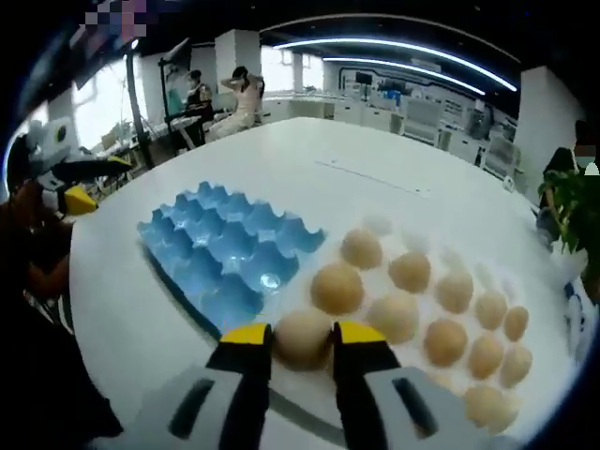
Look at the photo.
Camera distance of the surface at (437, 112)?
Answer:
153.9 centimetres
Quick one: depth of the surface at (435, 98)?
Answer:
456.8 centimetres
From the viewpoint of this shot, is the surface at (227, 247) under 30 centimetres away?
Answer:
Yes
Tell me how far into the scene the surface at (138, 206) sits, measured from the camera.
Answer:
30.9 centimetres
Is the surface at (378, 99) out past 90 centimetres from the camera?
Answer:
Yes
